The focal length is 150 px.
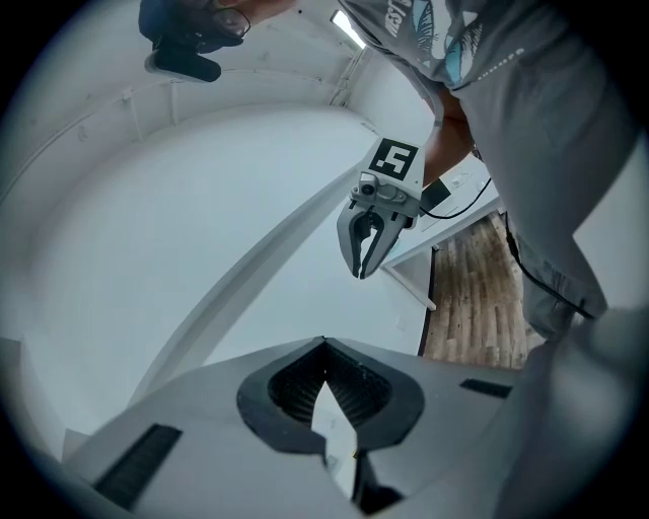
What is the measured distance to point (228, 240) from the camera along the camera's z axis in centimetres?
63.0

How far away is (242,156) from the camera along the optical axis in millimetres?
856

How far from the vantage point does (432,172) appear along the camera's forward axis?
0.244 meters

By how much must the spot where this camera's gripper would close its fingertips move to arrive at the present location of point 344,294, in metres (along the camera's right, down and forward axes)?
(0.114, 0.154, 0.810)

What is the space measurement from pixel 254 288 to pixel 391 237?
724mm

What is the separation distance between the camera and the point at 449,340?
2.846 feet

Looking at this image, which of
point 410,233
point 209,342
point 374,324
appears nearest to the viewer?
point 209,342

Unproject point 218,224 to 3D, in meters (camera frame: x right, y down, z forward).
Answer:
(-0.502, -0.173, 0.634)

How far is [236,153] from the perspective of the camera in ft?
2.779

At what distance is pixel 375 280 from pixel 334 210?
2.039ft

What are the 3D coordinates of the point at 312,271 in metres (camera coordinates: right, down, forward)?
(-0.068, 0.062, 0.903)

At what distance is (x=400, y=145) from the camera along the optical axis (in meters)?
0.162

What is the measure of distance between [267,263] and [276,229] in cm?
19.1

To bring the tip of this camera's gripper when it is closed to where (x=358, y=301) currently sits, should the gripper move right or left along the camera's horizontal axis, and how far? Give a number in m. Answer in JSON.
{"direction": "right", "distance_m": 0.208}

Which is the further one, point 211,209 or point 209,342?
point 211,209

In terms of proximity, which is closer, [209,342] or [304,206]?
[209,342]

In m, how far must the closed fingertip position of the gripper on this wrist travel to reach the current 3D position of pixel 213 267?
0.653

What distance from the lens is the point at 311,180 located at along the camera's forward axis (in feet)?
3.348

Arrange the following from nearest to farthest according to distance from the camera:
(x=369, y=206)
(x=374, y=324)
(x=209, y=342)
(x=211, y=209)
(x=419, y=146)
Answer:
(x=419, y=146), (x=369, y=206), (x=209, y=342), (x=211, y=209), (x=374, y=324)

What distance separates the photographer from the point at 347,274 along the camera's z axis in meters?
0.986

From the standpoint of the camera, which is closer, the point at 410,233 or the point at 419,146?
the point at 419,146

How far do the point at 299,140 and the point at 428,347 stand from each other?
6.820ft

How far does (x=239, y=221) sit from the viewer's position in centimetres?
68.7

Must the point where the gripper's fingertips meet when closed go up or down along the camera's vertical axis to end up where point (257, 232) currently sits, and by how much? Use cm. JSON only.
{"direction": "up", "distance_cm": 19.1}

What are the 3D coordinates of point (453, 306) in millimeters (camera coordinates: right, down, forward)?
(1076, 382, 1022)

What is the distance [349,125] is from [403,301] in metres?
2.643

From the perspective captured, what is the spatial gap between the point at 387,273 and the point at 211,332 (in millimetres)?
1177
